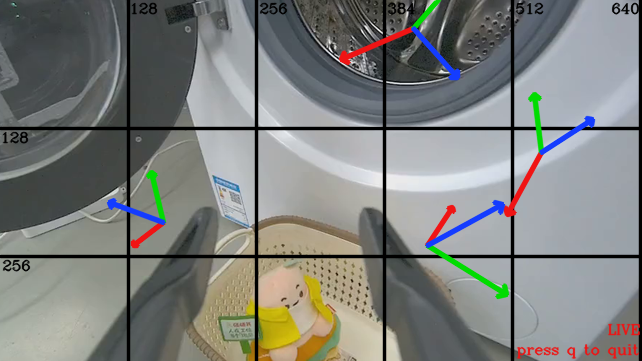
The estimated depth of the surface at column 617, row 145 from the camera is 0.302 m.
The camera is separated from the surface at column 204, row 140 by 0.598 m.
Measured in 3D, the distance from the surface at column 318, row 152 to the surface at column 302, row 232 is 0.126 m.
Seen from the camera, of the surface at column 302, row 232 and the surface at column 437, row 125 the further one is the surface at column 302, row 232.
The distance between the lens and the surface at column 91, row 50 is 0.387 m.
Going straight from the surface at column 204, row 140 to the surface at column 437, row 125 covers 0.383 m.
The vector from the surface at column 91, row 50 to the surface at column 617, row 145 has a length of 0.523 m.
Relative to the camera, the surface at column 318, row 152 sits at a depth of 0.495 m.
